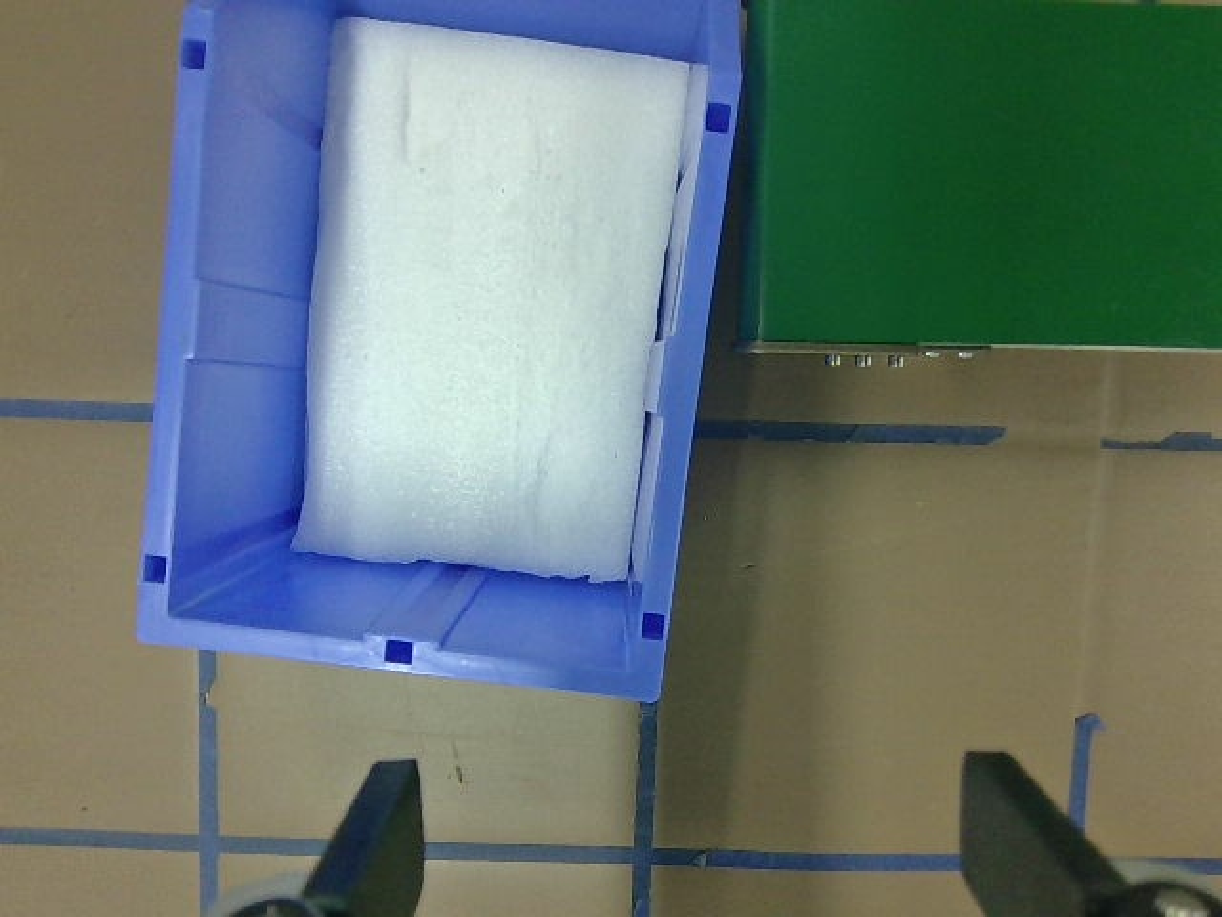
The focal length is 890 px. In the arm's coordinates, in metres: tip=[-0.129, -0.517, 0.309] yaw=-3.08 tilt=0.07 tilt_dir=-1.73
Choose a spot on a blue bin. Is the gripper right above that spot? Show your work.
Blue bin: pixel (226, 587)
Spot straight below the gripper: (646, 591)
Gap right in the picture: about -0.177 m
Gap up in the picture: about -0.002 m
Picture right, in the arm's axes = (cos(yaw), sin(yaw)) = (cos(-3.08), sin(-3.08)) = (-0.998, -0.062)
Picture up, in the arm's axes = (-sin(yaw), cos(yaw)) = (0.062, -0.998)
Move = gap right * picture right + gap up * picture up = -0.177 * (-0.998, -0.062) + (-0.002) * (0.062, -0.998) = (0.177, 0.013) m
New position = tip + move = (-0.129, -0.517) + (0.177, 0.013) = (0.048, -0.504) m
Length of the move = sqrt(0.177^2 + 0.013^2) = 0.177 m
Lined up (within 0.02 m)? 0.177 >= 0.02, so no
